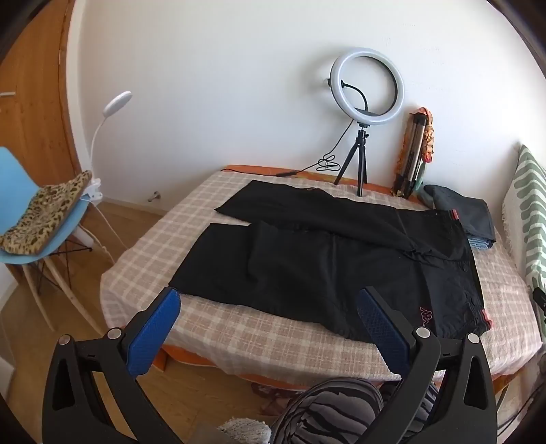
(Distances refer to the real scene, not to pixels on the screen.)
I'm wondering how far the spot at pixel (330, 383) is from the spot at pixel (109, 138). 1.451 m.
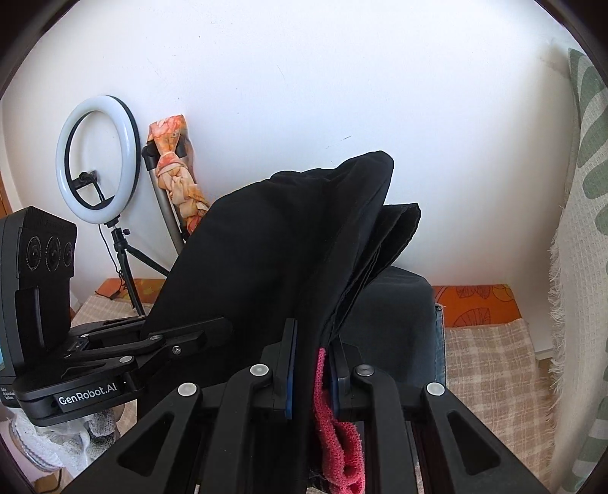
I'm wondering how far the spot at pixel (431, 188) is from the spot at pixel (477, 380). 0.246 m.
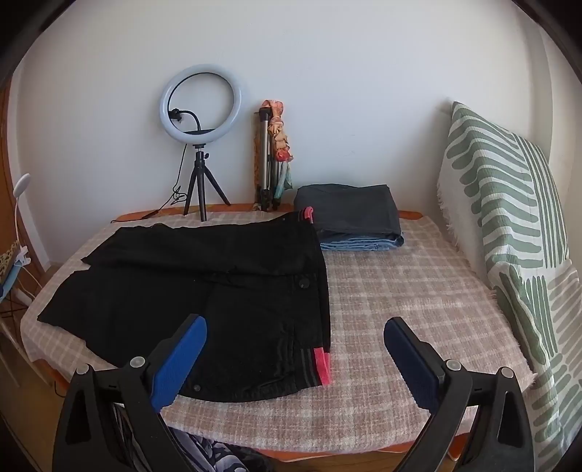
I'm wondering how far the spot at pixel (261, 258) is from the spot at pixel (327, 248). 0.141 m.
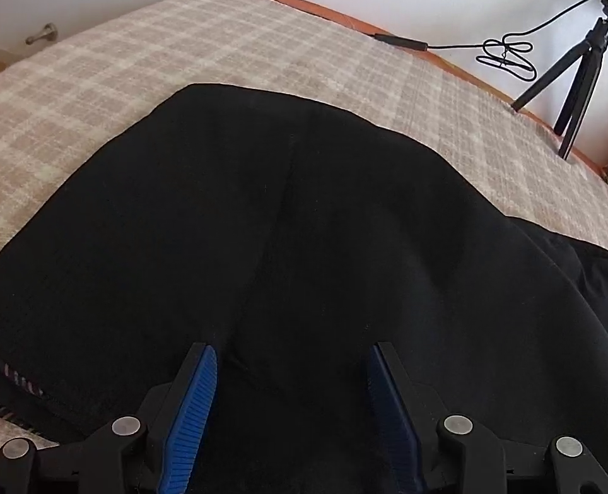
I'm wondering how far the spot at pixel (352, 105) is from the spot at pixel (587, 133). 0.459 m.
